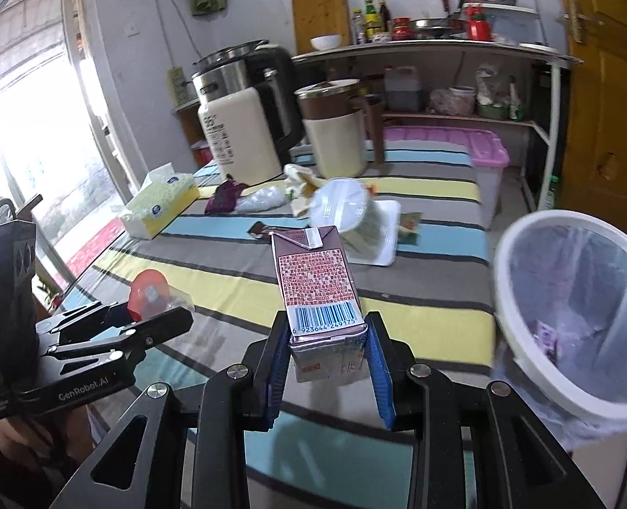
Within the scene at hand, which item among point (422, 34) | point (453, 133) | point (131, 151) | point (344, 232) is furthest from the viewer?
point (131, 151)

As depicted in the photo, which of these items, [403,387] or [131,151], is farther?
[131,151]

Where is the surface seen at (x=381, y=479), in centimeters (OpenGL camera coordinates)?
(3.6, -12.5, -10.7)

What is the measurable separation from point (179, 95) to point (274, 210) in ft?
4.528

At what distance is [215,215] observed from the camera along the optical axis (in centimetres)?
39.2

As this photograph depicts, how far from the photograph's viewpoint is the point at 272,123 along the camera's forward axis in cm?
40.2

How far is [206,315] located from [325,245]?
0.510 ft

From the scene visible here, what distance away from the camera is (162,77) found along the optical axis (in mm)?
1066

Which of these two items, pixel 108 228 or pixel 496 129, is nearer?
pixel 496 129

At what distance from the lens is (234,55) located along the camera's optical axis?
102.3 centimetres

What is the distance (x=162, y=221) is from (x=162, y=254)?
0.085m

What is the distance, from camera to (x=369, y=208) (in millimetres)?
191

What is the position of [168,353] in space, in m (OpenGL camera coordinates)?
(-0.133, -0.090, -0.209)

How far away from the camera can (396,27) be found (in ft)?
2.771

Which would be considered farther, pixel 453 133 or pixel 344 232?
pixel 453 133

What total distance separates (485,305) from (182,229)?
1.329ft

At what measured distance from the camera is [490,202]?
0.817 metres

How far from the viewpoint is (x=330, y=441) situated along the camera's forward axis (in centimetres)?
13.3

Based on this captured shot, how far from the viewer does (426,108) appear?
1.029 m

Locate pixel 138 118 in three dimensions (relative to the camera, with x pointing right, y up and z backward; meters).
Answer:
(-0.915, 0.699, -1.054)

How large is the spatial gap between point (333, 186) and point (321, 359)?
0.134m

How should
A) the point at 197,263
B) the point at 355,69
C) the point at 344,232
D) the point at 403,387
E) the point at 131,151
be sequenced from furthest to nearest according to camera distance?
the point at 131,151, the point at 355,69, the point at 197,263, the point at 344,232, the point at 403,387

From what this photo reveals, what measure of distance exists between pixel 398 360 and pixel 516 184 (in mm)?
1501
